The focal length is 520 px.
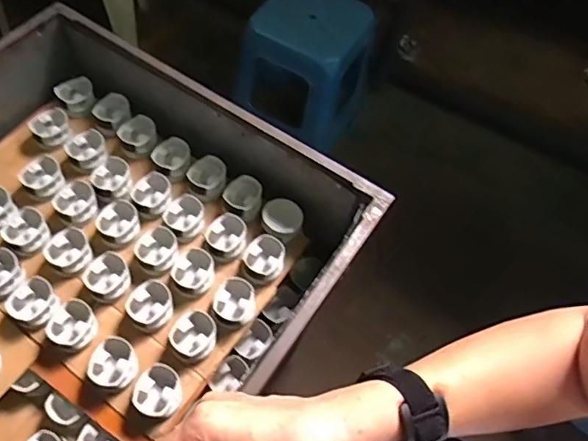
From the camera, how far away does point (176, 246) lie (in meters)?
0.917

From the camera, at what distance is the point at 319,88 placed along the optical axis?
140.0cm

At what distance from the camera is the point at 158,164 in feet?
3.229

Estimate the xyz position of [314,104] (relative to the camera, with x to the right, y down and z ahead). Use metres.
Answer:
(0.053, -0.319, 1.439)

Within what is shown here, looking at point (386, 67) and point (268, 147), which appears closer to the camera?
point (268, 147)

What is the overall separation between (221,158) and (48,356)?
474 millimetres

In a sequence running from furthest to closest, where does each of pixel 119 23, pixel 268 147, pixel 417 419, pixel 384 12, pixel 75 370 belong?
pixel 384 12
pixel 119 23
pixel 268 147
pixel 75 370
pixel 417 419

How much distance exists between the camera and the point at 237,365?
945mm

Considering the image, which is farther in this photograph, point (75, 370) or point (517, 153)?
point (517, 153)

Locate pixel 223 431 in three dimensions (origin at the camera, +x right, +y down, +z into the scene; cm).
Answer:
(-4.3, 12.7, 31.0)

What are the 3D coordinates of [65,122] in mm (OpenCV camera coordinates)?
(-467, -201, 1015)

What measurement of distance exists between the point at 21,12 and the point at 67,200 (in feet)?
3.413

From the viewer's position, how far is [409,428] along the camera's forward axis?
337 mm

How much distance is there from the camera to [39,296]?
0.831 metres

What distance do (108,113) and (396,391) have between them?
0.878m

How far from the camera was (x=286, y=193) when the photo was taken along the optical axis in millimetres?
987

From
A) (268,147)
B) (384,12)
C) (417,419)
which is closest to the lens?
(417,419)

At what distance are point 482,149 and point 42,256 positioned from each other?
144.0cm

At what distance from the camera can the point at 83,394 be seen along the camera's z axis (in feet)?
2.653

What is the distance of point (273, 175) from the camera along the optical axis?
975mm

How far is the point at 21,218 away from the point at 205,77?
3.720ft

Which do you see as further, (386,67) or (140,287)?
(386,67)

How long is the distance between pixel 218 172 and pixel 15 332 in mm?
459
